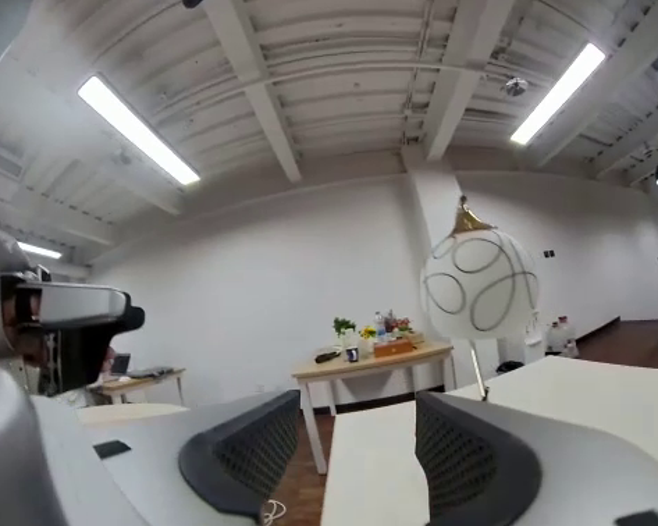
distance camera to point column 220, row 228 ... 260 cm
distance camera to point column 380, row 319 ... 138 cm
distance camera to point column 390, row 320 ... 179 cm
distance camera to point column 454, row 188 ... 217 cm
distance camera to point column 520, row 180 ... 236 cm
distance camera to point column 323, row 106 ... 187 cm
